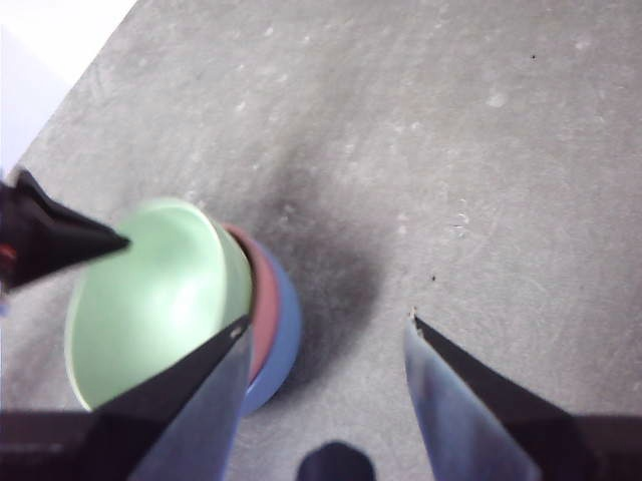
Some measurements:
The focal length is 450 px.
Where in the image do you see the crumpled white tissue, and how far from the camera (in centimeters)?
I can't find the crumpled white tissue in this picture.
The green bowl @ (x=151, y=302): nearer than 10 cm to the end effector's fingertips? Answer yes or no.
No
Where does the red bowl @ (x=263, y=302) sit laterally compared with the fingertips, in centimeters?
Probably 4.2 cm left.
